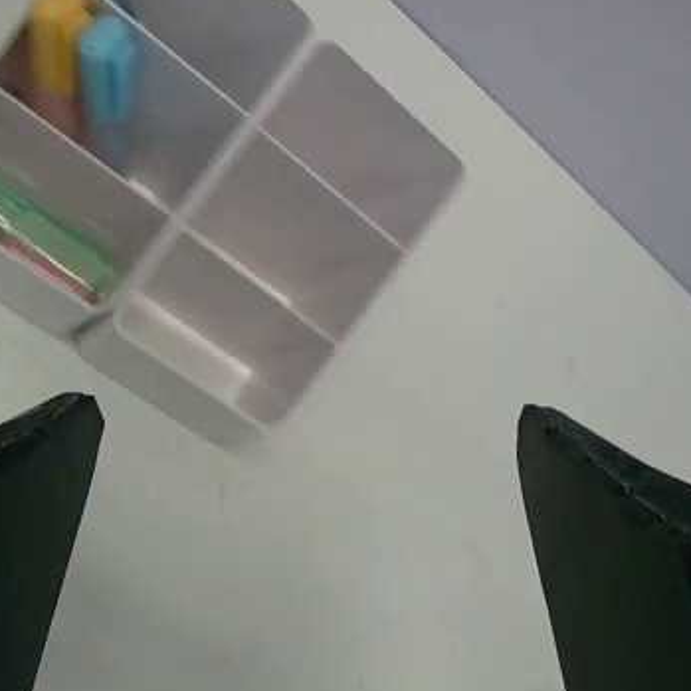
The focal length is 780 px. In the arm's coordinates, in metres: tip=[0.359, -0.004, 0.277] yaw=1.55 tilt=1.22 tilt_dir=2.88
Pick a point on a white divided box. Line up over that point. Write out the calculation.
White divided box: pixel (276, 191)
Going straight down, the gripper lands at: (9, 489)
Gap right in the image ≈ 0.081 m
Gap up in the image ≈ 0.135 m
Image right, in the arm's axes = (cos(yaw), sin(yaw)) = (cos(1.55), sin(1.55)) = (0.021, 1.000)
Image up, in the arm's axes = (-sin(yaw), cos(yaw)) = (-1.000, 0.021)
Move = gap right × image right + gap up × image up = 0.081 × (0.021, 1.000) + 0.135 × (-1.000, 0.021) = (-0.133, 0.084) m
New position = tip + move = (0.359, -0.004) + (-0.133, 0.084) = (0.226, 0.080) m
Length of the move = √((-0.133)² + 0.084²) = 0.157 m
Lined up to begin with (within 0.02 m)? 0.157 ≥ 0.02, so no
